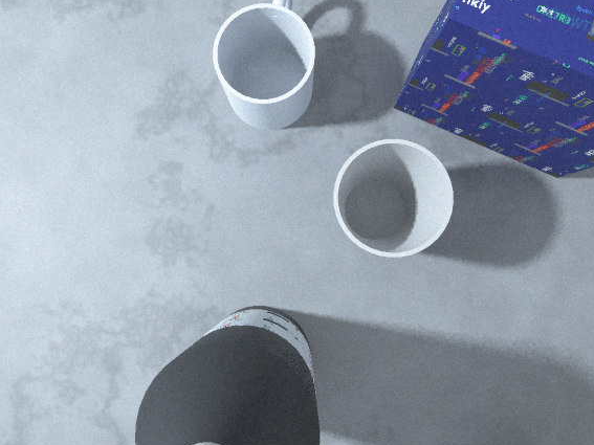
What's the distance from my viewpoint to the mug at (266, 62), in millimeters? Just the number. 537
What's the distance from my viewpoint to the cup at (393, 198), in millimeters? Just the number. 530
What's the distance from my viewpoint to the box at (571, 61), in millimeters? Just the number. 335
What's the distance from my viewpoint to the surface at (317, 345), in millimeters? Just the number. 527
What's the distance from my viewpoint to the surface at (52, 216), in millimeters? Just the number. 534
What's the distance from my viewpoint to the surface at (218, 425), in millimeters? Just the number. 246
